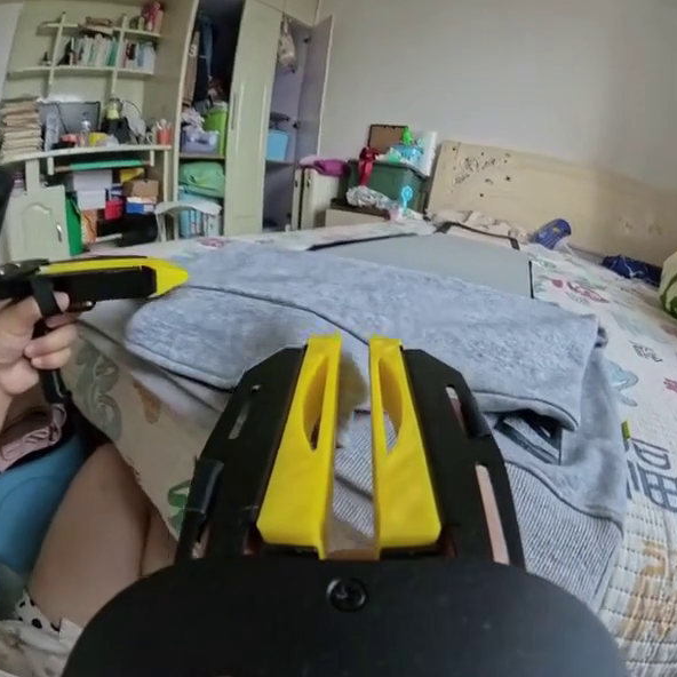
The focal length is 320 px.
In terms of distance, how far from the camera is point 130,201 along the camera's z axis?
7.953 feet

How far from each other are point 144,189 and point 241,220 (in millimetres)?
1131

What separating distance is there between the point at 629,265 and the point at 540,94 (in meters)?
1.714

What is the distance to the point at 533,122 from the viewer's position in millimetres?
2155

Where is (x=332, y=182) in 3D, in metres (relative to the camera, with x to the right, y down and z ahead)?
(-0.070, -1.556, 3.001)

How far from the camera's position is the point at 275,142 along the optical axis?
334.8cm

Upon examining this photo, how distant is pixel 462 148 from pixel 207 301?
309.8cm

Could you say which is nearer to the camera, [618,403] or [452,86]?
[618,403]

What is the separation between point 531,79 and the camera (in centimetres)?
200.7

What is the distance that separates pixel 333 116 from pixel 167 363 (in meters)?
3.818

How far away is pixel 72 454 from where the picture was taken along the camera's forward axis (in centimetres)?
52.7

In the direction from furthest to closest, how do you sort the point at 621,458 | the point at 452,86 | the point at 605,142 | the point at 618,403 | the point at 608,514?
1. the point at 452,86
2. the point at 605,142
3. the point at 618,403
4. the point at 621,458
5. the point at 608,514

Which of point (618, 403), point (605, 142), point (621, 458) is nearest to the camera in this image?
point (621, 458)

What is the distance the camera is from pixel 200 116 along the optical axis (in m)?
2.650

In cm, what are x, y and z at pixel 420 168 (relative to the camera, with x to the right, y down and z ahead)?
(74.7, -157.5, 268.9)

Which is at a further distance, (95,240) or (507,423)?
(95,240)

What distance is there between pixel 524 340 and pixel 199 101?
11.748 ft

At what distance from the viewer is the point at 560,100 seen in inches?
76.16

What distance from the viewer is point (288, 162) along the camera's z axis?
140.78 inches

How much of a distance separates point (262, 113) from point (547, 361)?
12.311ft

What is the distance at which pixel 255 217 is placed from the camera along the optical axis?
3.478 metres

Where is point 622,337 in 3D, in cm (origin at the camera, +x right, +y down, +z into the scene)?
(63.6, -0.4, 55.0)
